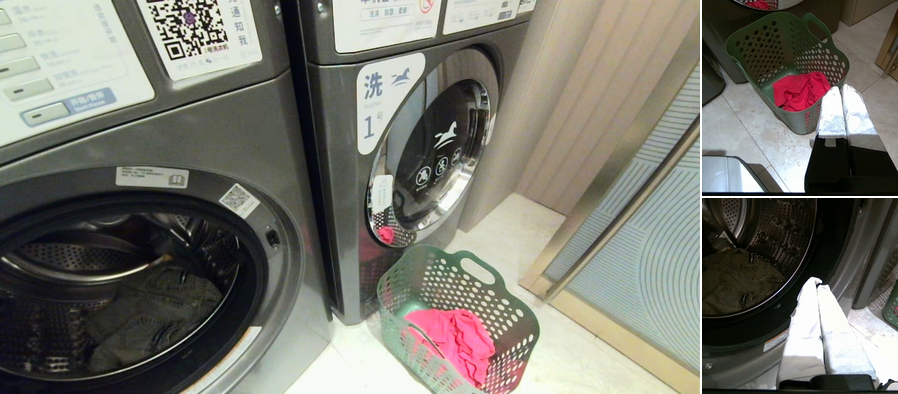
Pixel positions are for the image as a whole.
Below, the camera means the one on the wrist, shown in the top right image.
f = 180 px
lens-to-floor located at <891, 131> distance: 70.2cm
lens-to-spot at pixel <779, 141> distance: 72.8cm
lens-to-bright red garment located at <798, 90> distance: 73.9cm
